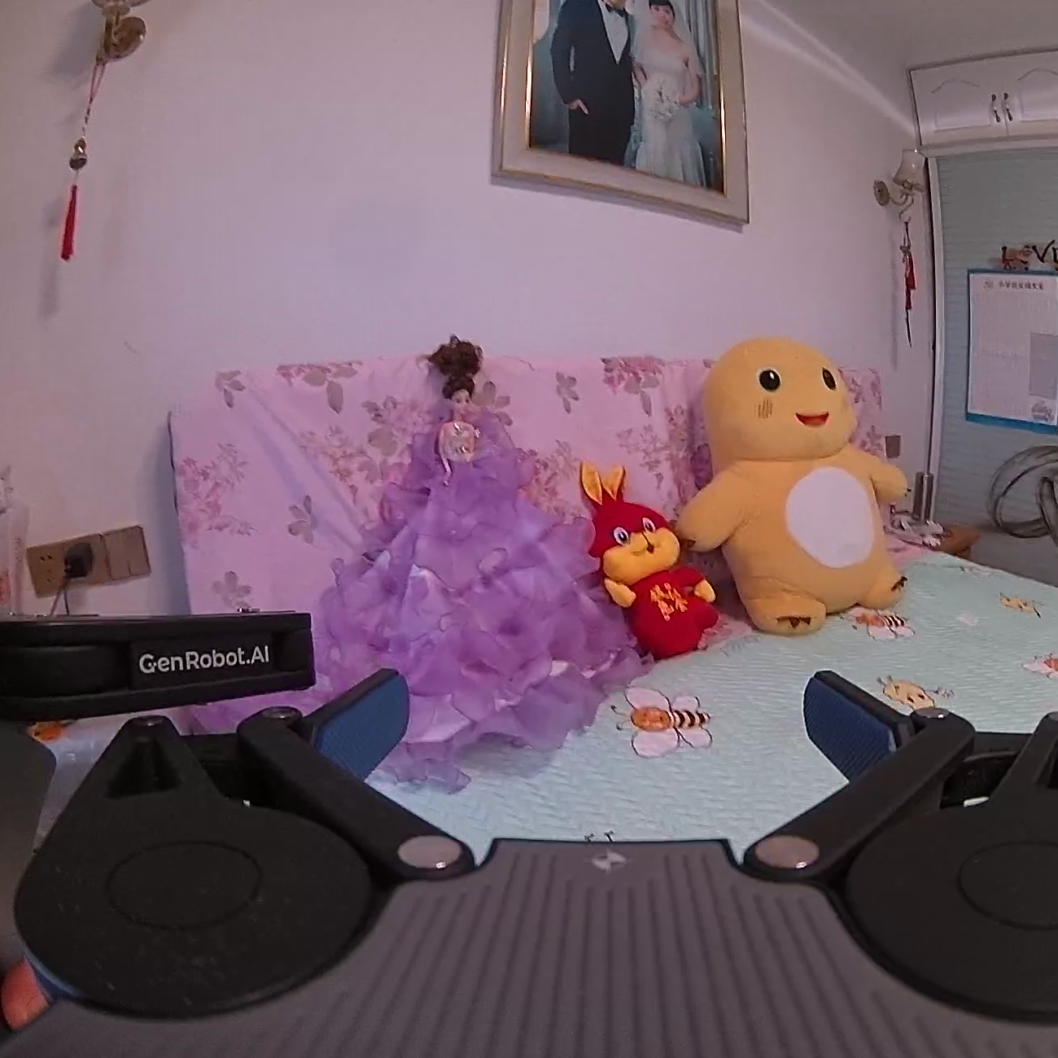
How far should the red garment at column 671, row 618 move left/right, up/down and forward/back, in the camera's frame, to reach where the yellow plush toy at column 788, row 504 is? right by 239 mm; up by 200 mm; forward by 113 mm
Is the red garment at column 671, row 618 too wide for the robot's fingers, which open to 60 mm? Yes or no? yes
